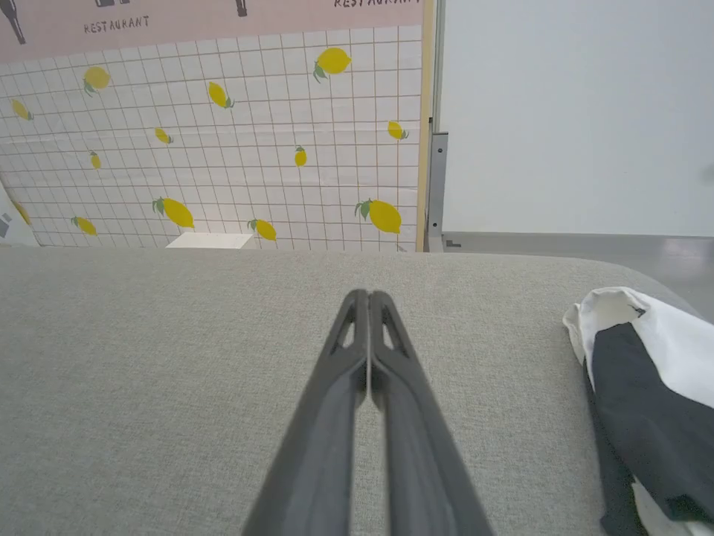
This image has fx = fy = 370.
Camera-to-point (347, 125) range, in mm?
774
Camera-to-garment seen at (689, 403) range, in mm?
217
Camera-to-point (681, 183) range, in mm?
869
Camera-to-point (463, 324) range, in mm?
322
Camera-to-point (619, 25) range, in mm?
732
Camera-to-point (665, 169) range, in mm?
859
